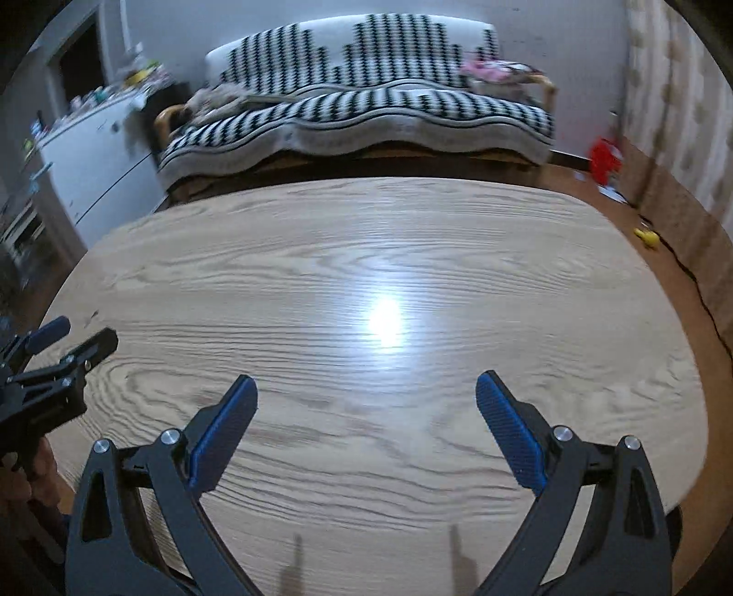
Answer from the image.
Does the camera see the point at x=429, y=231 at a greater distance than the point at x=252, y=216?
Options: No | Yes
No

Does the camera see the point at x=353, y=490 at a greater distance than the point at x=346, y=353?
Options: Yes | No
No

Does the camera see the point at x=488, y=304 at a greater distance than the point at x=468, y=517?
Options: No | Yes
Yes

Is the point at x=325, y=530 less than 340 mm from the camera?
Options: No | Yes
Yes

